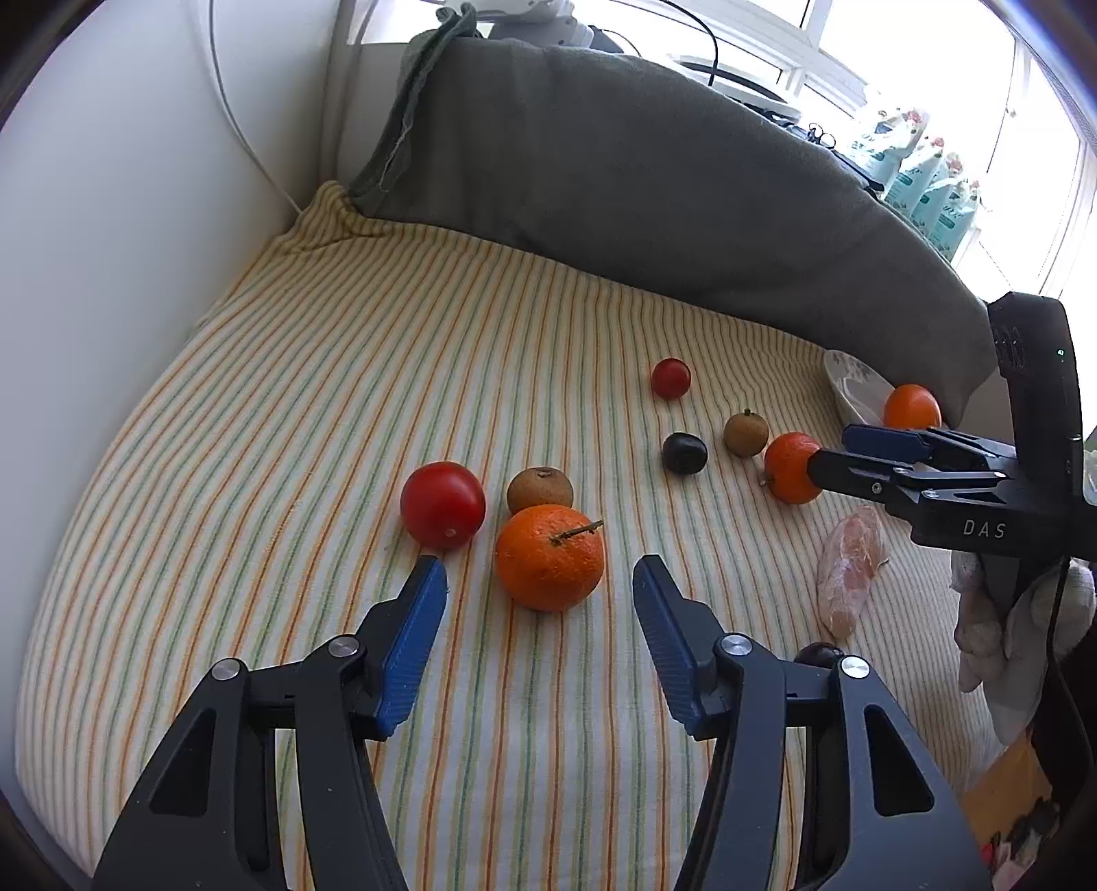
**Is it true that the part of the striped cloth located at column 238, row 518 is anywhere but the right half of the image?**
yes

**When rendering a z-buffer whose values increase with distance from the camera, which has the smaller value, the grey blanket-covered bolster located at column 607, row 165 or the red cherry tomato located at column 443, row 506?**
the red cherry tomato

**To slide the striped cloth located at column 238, row 518 toward the centre of the photo, which side of it should I push, left or right?**
left

